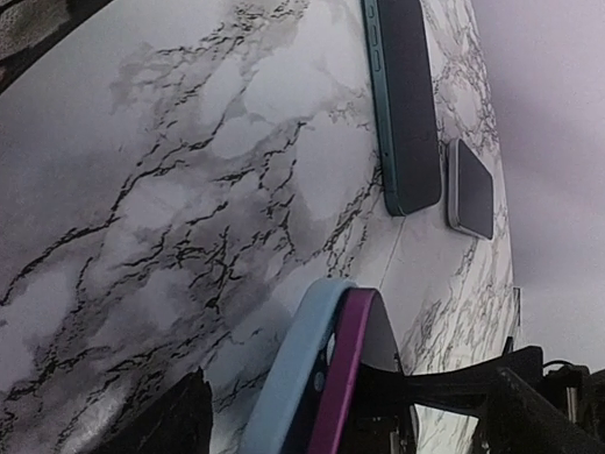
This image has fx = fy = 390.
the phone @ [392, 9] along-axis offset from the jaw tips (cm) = 17.5
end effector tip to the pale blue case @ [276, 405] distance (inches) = 0.8
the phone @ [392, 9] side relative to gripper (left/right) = right
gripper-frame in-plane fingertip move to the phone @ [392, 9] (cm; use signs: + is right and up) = [2.7, 9.5]
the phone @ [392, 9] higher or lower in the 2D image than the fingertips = higher
